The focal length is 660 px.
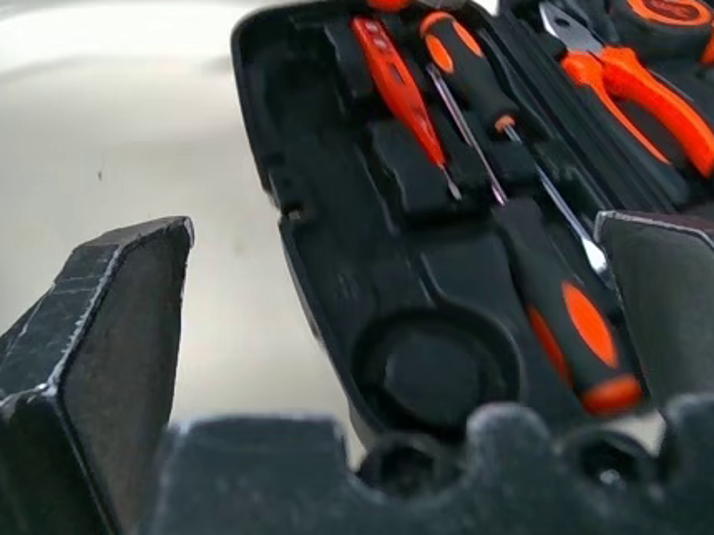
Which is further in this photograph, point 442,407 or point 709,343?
point 442,407

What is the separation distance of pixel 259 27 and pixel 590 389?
21.6cm

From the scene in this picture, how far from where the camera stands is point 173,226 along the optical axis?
95 mm

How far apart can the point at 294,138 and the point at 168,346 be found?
0.206 meters

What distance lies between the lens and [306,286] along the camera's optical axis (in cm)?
22.3

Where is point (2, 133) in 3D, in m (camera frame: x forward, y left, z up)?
(0.286, 0.158, 0.060)

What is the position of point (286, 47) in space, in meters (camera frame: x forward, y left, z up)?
(0.314, 0.034, 0.108)

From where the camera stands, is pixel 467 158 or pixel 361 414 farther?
pixel 467 158

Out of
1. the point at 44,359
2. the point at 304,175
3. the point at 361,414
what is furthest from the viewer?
the point at 304,175

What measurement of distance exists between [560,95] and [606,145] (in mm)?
34

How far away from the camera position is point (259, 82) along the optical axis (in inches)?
11.68

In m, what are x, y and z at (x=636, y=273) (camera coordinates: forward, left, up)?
(0.092, -0.039, -0.001)

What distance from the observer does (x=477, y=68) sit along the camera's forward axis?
30.8 centimetres

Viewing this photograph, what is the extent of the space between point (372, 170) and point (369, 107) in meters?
0.038

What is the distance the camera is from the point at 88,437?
0.062 m

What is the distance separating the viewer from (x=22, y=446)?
5.8cm

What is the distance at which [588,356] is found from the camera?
0.732 feet

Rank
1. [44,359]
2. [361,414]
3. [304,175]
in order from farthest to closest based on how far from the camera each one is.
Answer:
[304,175] > [361,414] > [44,359]

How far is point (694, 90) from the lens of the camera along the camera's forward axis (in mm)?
315

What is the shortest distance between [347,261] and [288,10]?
14.1 centimetres

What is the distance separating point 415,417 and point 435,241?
7.3cm

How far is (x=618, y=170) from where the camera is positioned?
0.271m

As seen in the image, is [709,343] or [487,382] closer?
[709,343]
